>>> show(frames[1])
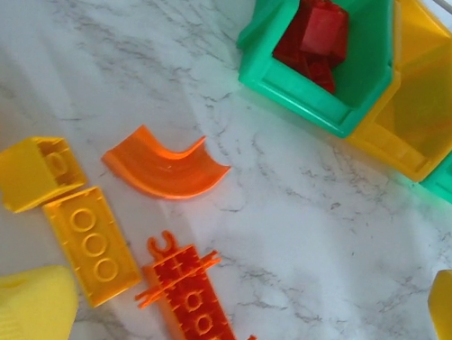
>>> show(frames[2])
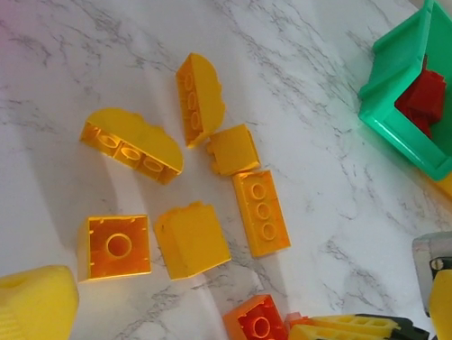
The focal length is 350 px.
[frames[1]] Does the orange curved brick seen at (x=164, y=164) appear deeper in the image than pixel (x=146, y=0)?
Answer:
no
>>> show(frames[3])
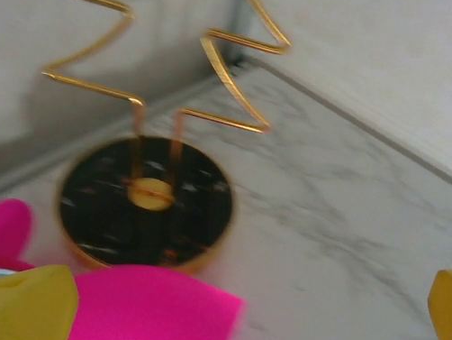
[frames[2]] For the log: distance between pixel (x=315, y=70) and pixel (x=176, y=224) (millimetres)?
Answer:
246
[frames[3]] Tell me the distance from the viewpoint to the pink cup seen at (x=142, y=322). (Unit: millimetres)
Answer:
198
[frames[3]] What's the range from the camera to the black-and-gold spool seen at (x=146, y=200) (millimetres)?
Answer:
306
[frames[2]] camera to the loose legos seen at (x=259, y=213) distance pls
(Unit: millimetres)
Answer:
274
